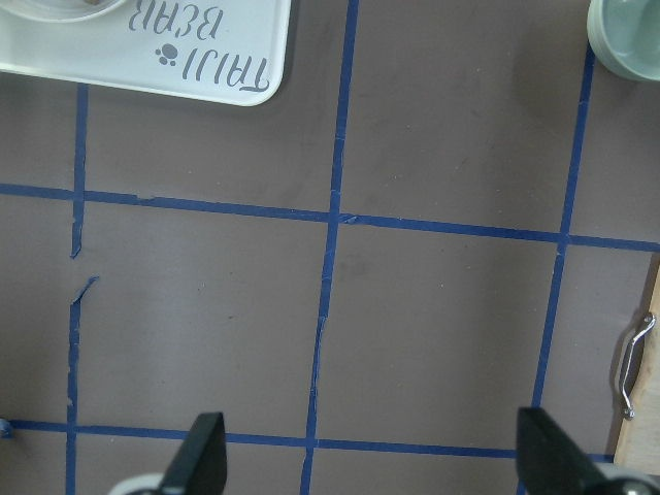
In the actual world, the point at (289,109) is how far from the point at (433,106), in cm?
14.2 centimeters.
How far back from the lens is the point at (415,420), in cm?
51.6 centimeters.
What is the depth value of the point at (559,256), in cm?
50.1 centimeters.
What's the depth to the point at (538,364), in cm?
51.6 centimeters.
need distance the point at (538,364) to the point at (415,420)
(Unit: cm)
14.6 centimeters.
